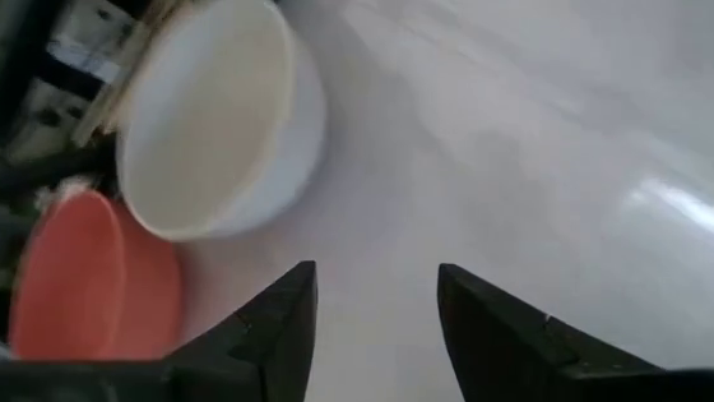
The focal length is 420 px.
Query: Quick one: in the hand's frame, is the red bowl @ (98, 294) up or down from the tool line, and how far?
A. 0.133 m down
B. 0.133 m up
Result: A
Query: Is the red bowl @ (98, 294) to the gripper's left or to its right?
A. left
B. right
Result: A
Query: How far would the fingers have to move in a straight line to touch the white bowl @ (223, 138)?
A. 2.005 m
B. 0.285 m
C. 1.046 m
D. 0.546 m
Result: B
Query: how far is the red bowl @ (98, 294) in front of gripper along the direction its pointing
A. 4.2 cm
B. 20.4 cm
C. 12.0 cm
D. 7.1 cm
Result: B
